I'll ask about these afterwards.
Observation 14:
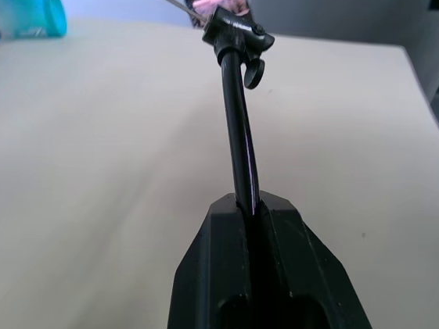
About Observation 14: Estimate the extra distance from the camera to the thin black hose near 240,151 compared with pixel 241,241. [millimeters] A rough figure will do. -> Roughly 22 mm
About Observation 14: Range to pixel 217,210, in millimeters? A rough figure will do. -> Roughly 79 mm
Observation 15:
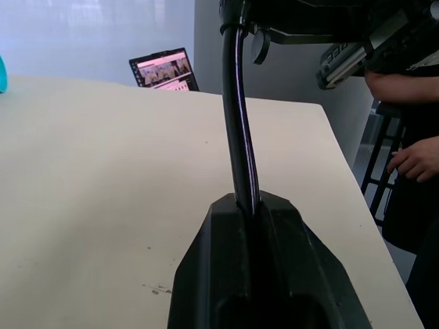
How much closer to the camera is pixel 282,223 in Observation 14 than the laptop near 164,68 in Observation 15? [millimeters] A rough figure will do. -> 820 mm
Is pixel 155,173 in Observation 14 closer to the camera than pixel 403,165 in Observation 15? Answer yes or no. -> Yes
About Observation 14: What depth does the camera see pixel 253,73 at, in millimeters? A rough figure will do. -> Roughly 130 mm
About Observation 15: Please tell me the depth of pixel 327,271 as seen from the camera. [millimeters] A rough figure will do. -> Roughly 63 mm
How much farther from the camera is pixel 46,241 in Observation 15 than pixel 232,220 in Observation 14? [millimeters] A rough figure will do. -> 133 mm
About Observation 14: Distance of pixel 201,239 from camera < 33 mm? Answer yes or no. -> No
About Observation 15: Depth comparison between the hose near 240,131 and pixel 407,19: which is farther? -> Pixel 407,19
